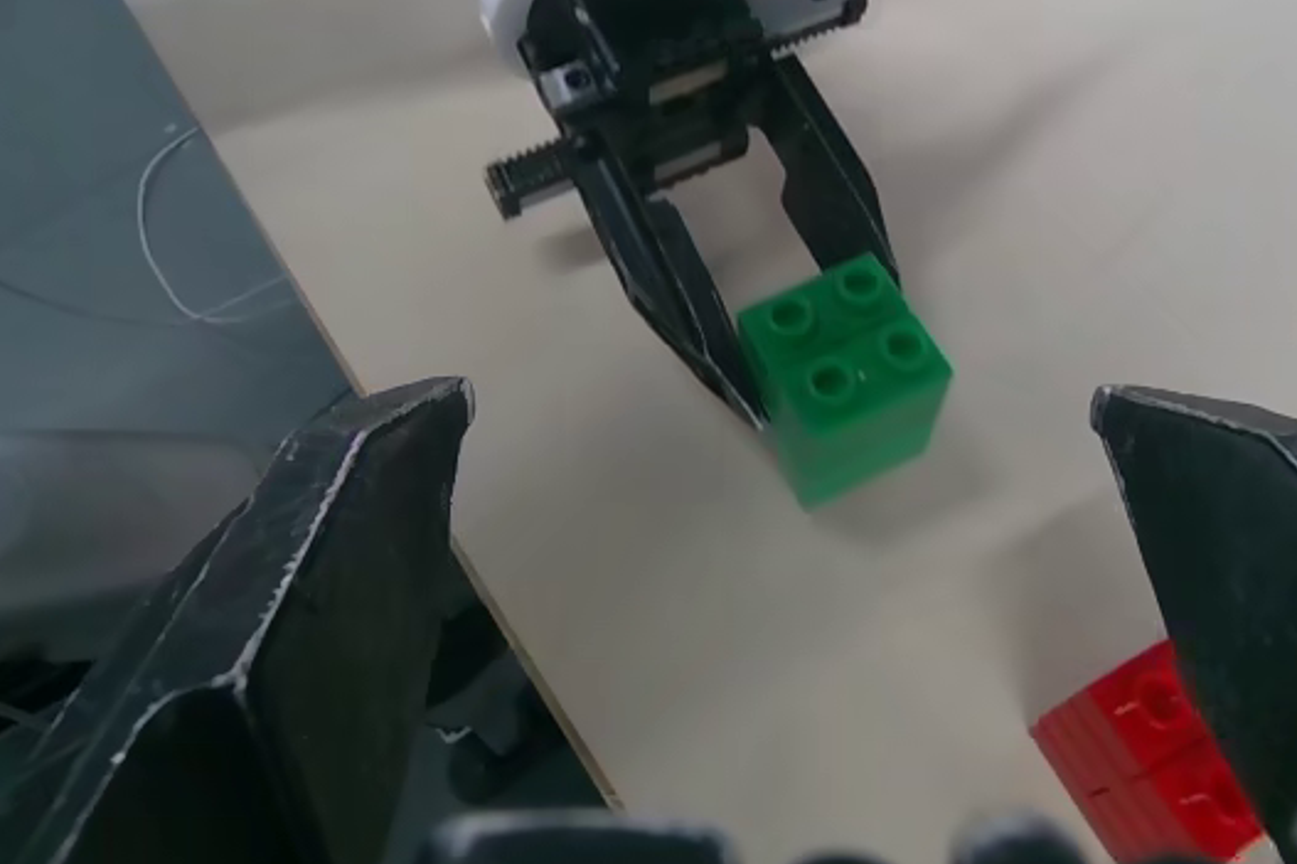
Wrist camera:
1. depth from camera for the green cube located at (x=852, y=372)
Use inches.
7.2
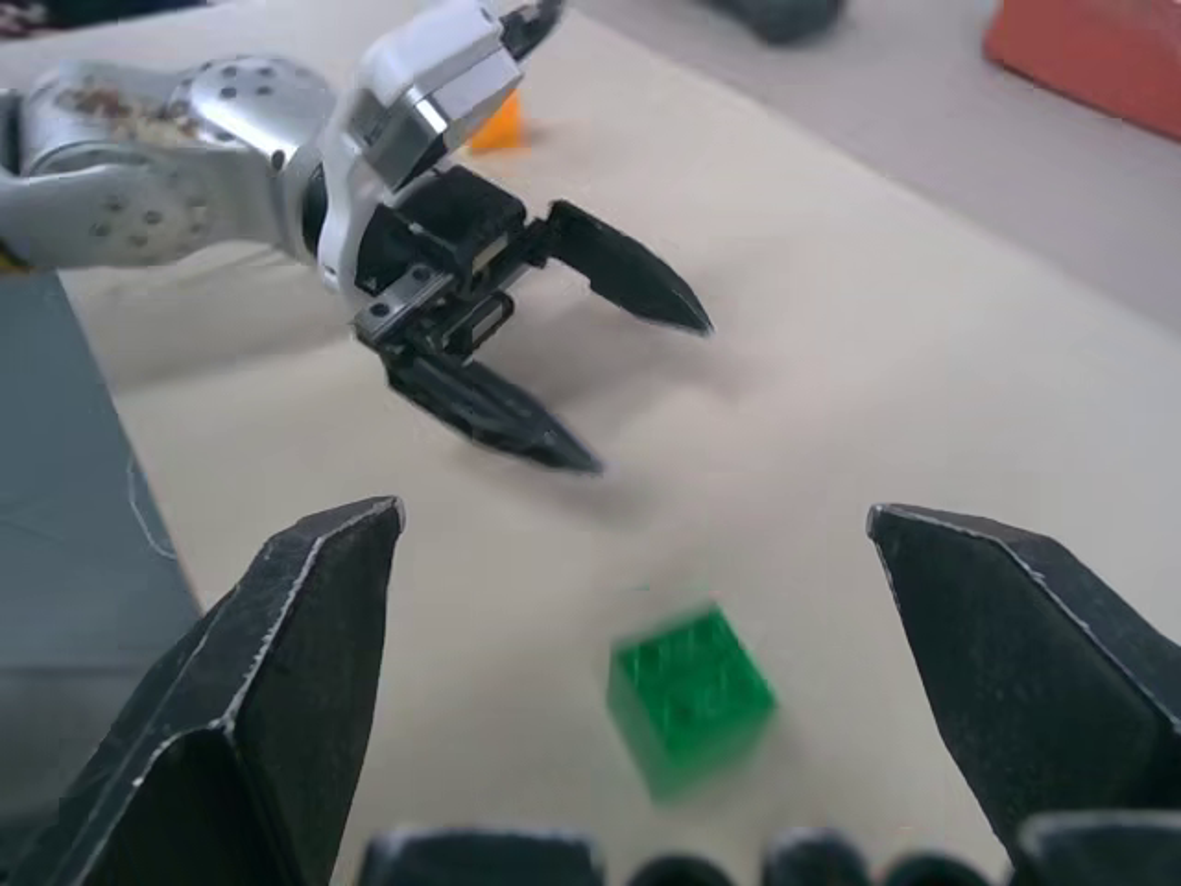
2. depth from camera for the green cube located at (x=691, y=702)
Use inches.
7.3
